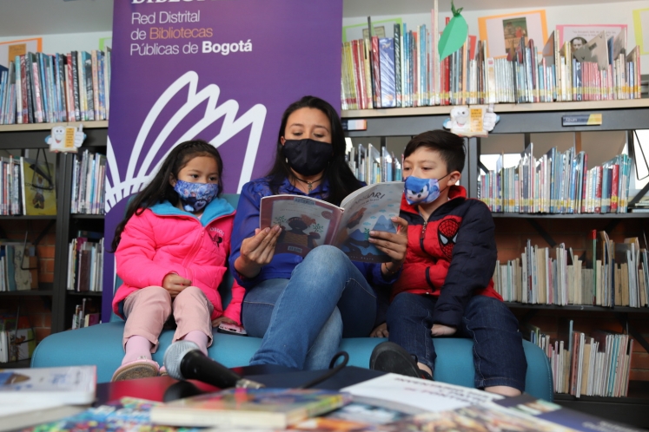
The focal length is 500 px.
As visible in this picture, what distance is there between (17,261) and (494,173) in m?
2.50

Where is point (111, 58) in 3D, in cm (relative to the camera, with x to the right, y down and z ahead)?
(-102, -76, 239)

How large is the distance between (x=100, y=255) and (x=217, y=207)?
1.13 metres

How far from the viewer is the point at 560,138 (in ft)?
8.81

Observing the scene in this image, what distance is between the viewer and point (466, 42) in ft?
7.19

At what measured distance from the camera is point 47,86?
8.36 feet

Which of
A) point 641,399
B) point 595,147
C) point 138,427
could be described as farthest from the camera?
point 595,147

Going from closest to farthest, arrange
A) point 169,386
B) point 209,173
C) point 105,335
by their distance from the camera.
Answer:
point 169,386, point 105,335, point 209,173

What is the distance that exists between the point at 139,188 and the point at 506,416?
2.13 metres

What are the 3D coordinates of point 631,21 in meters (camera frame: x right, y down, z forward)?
(1.58, -1.00, 2.61)

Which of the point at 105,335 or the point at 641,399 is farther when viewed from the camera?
the point at 641,399

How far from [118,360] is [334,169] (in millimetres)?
860

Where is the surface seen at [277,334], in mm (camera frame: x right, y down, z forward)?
(-95, 239, 1009)

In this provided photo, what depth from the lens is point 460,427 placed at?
15.8 inches

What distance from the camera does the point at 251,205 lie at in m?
1.53

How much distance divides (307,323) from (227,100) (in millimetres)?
1466

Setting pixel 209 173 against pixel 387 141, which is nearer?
pixel 209 173

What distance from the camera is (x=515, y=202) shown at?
220 centimetres

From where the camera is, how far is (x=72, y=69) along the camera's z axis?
2516mm

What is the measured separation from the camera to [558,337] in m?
2.47

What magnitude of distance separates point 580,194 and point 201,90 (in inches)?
67.5

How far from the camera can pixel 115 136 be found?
232 cm

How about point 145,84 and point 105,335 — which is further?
point 145,84
